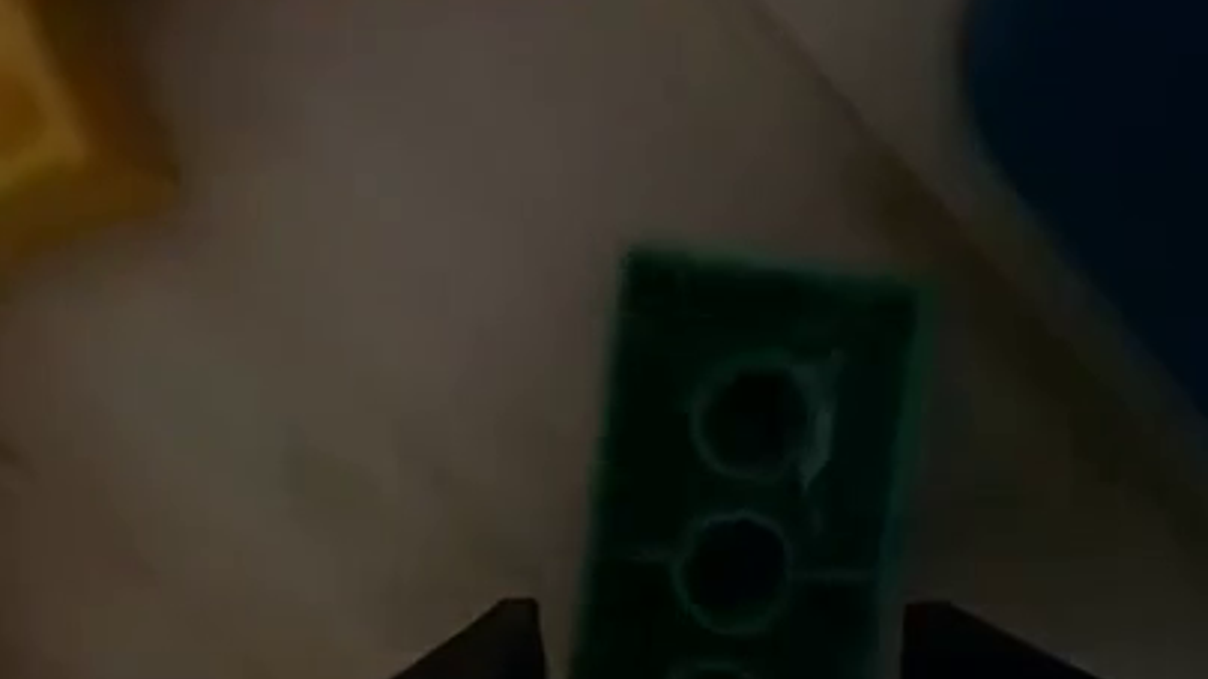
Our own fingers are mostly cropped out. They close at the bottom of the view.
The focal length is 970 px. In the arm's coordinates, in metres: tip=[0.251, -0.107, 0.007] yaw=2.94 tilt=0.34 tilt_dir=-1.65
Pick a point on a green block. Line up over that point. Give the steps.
Green block: at (737, 563)
Going straight down, the gripper lands at: (735, 650)
Offset right in the image ≈ 0.000 m
Offset up in the image ≈ 0.010 m
Image right, in the arm's axes = (cos(yaw), sin(yaw)) = (cos(2.94), sin(2.94)) = (-0.980, 0.200)
Image up, in the arm's axes = (-sin(yaw), cos(yaw)) = (-0.200, -0.980)
Move = offset right · image right + offset up · image up = 0.000 · (-0.980, 0.200) + 0.010 · (-0.200, -0.980) = (-0.002, -0.010) m
Goal = tip + move = (0.251, -0.107) + (-0.002, -0.010) = (0.249, -0.117) m
Distance to move = √((-0.002)² + (-0.010)²) = 0.010 m
Lined up to begin with (within 0.02 m)? 0.010 < 0.02, so yes
